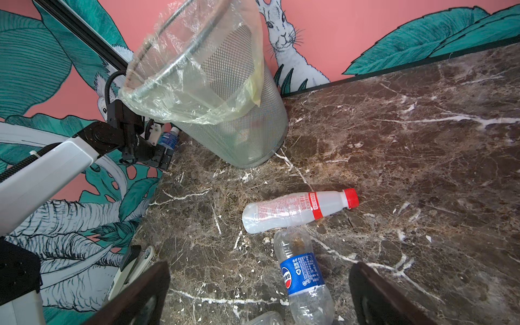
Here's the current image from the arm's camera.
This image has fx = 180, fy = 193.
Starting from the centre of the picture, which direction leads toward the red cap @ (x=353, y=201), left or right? right
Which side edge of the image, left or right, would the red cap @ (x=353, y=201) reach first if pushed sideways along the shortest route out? right
